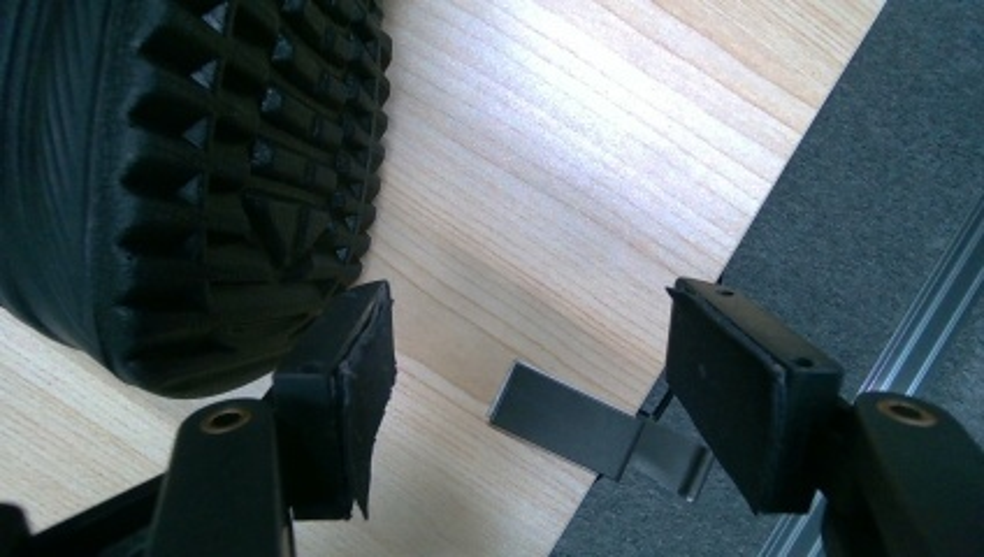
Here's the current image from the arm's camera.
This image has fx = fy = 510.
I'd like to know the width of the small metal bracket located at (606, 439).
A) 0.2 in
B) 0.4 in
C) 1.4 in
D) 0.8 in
D)

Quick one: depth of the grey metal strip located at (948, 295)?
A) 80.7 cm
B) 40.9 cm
A)

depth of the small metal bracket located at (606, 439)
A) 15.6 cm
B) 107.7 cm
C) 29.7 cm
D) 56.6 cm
A)

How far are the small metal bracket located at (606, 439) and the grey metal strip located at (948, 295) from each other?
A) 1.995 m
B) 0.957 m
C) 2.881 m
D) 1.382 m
B)

